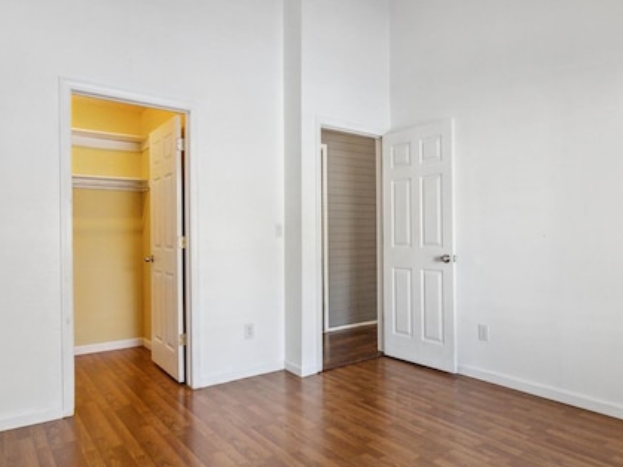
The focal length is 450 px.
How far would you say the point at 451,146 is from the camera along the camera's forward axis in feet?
12.3

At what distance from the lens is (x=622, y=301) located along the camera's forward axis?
9.11 feet

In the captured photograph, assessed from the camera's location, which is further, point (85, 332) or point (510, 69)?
point (85, 332)

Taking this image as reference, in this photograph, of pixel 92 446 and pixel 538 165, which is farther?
pixel 538 165

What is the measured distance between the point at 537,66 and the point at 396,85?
141 cm

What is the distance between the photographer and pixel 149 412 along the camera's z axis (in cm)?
298

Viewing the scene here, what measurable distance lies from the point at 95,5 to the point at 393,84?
2612mm

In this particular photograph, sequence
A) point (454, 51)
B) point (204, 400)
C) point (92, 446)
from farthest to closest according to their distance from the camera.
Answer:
point (454, 51), point (204, 400), point (92, 446)

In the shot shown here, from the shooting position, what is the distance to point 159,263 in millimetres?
3981

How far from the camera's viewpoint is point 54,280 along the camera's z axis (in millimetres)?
2915

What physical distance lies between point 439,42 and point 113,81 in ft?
8.82

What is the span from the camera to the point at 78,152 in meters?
4.44

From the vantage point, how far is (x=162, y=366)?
3.90m

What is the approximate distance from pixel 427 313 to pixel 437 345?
29 cm

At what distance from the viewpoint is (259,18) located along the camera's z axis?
12.9ft

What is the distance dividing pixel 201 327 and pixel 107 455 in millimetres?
1249

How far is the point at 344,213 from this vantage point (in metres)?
5.67

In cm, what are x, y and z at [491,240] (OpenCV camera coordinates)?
(143, 6, 352)

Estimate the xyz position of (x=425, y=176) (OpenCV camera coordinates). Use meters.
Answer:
(1.02, -0.50, 3.97)

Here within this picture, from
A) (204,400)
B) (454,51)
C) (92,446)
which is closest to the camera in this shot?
(92,446)

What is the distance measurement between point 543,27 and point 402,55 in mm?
1369

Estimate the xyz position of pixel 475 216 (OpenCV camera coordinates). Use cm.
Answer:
(134, -14, 363)

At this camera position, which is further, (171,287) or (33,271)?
(171,287)
